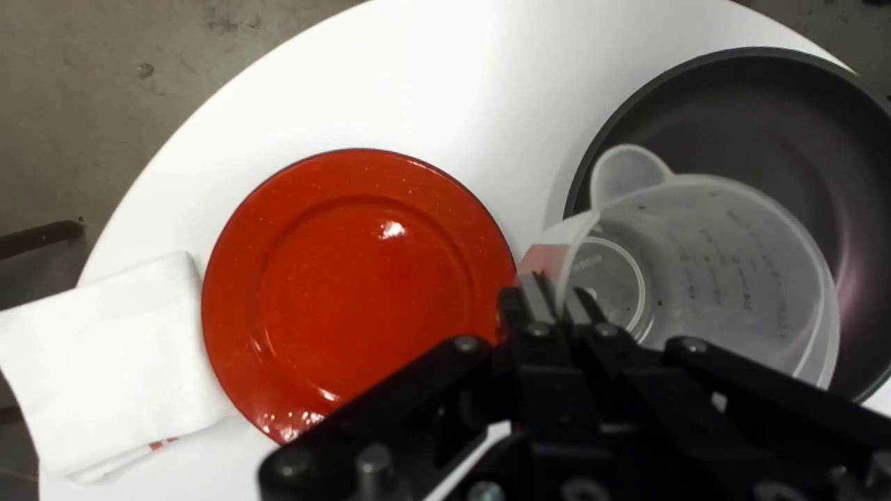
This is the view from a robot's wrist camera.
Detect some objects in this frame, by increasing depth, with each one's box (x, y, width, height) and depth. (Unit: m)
1. white cloth napkin: [0, 253, 234, 229], 0.424 m
2. red plate: [202, 150, 312, 293], 0.435 m
3. black frying pan: [565, 48, 326, 352], 0.447 m

